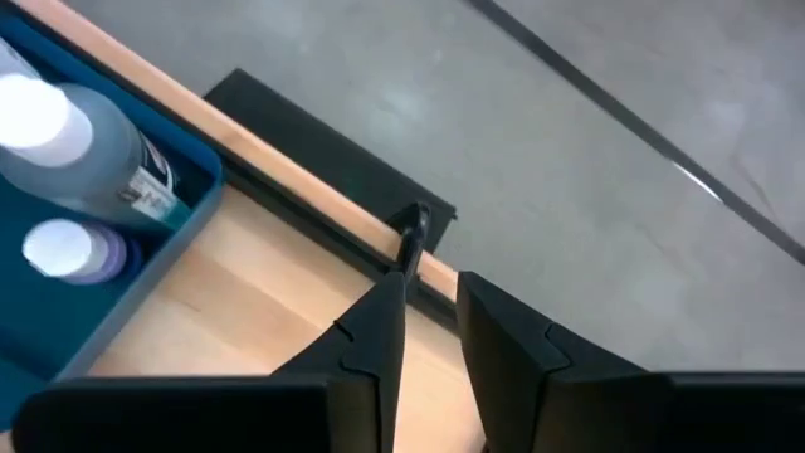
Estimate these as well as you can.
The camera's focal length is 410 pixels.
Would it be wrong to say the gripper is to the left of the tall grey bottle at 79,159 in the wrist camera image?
yes
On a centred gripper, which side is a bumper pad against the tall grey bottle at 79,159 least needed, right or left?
right
